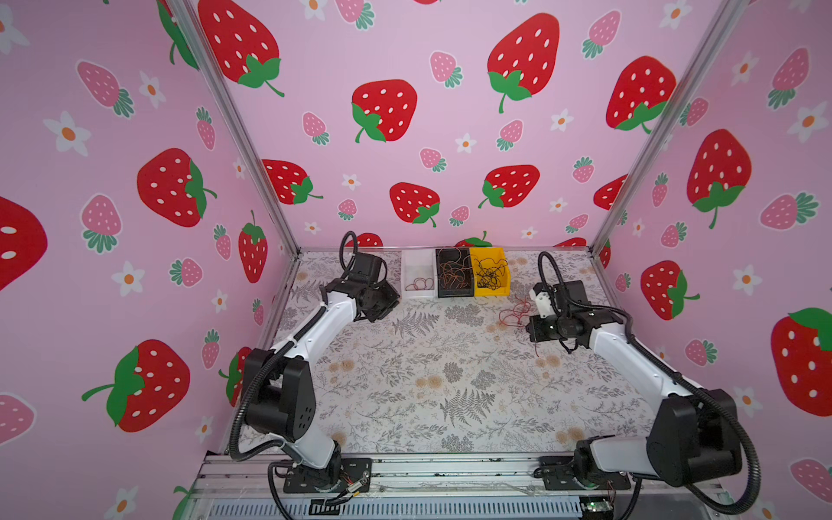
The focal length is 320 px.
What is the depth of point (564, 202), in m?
1.12
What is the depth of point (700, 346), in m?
0.79
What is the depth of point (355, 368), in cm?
92.8
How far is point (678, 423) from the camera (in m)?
0.41
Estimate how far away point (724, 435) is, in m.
0.42
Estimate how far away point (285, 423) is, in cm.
45.7
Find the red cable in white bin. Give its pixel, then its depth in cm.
(417, 283), 111.1 cm
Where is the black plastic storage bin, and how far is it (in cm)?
(453, 267), 113.7 cm
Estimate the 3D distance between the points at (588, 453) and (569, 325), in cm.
27.8
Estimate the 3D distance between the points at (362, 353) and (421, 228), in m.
0.51
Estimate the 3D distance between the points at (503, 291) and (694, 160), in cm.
60.8
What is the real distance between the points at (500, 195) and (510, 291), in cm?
33.6
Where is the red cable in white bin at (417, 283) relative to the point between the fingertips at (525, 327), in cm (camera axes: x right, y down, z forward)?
-31.0, -12.0, 22.5
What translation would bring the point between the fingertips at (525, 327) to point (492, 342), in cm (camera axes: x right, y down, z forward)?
-7.5, 6.3, 9.7
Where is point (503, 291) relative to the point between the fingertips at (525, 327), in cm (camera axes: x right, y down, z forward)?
-2.1, -9.3, 17.8
